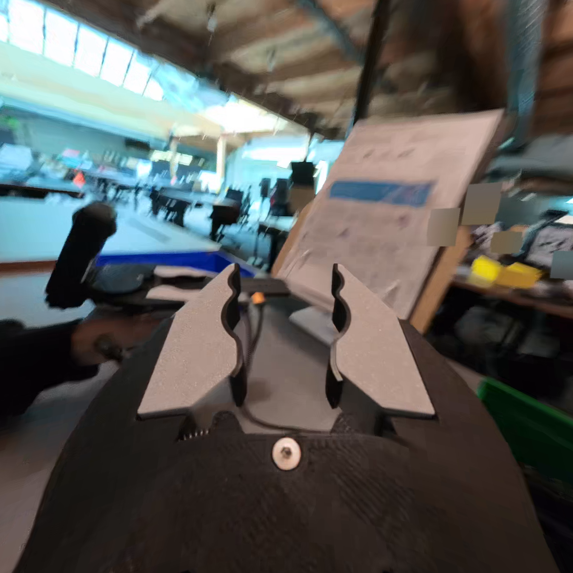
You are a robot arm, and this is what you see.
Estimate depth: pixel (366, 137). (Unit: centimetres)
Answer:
The depth is 56.2cm.
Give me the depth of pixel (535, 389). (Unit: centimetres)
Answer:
It's about 151.6cm away.
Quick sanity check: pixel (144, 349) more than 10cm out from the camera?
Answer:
No.
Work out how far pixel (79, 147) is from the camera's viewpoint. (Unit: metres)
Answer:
That's 4.795m.
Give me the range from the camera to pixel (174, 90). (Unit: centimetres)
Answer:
It's about 493.8cm away.
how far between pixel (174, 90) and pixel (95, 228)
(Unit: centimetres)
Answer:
approx 651.5cm
